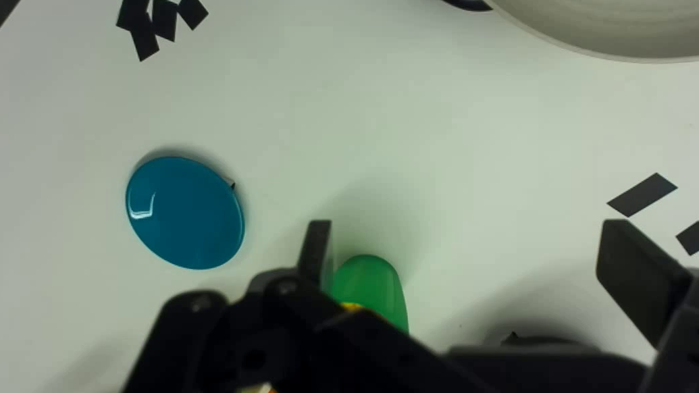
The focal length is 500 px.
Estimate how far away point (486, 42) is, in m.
0.311
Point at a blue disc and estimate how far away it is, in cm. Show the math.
Location: (184, 210)
Endpoints: (128, 184), (242, 241)
Size in pixels = sqrt((242 - 128)^2 + (241 - 184)^2) = 127 px
Real size ≈ 9.7 cm
Distance from the camera = focal length * real size / size in pixels = 500 * 9.7 / 127 = 38.2 cm
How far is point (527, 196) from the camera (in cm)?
34.7
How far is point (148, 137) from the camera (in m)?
0.371
